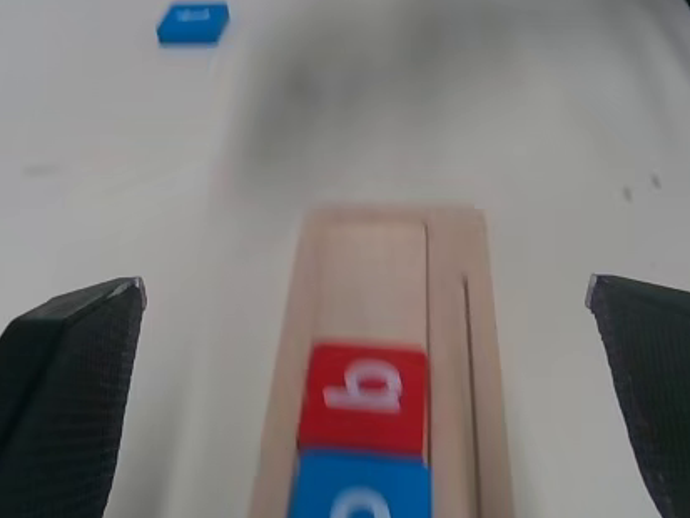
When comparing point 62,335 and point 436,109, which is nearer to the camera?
point 62,335

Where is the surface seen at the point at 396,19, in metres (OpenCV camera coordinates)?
(0.026, -0.121, 0.329)

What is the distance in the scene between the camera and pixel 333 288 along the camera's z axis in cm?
20.0

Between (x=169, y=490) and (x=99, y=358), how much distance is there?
3.69 inches

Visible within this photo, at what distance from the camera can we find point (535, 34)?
0.310 m

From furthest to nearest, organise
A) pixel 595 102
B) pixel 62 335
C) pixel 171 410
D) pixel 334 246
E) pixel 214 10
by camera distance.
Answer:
pixel 214 10
pixel 595 102
pixel 334 246
pixel 171 410
pixel 62 335

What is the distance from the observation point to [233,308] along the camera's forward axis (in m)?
0.202

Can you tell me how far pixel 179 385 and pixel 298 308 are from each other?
0.132ft

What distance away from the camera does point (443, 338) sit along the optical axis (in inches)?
7.24

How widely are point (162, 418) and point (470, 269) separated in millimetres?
99

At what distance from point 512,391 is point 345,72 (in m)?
0.174

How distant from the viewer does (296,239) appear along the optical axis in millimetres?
222

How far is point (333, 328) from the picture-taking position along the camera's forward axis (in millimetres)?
189

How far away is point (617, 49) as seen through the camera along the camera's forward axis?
298 millimetres

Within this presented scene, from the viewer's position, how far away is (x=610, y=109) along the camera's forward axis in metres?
0.266

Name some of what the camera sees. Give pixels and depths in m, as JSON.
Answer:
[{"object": "blue block", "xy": [194, 20], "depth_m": 0.324}]

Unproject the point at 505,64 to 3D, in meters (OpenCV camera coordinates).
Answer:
(0.071, -0.087, 0.292)

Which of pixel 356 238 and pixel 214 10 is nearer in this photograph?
pixel 356 238
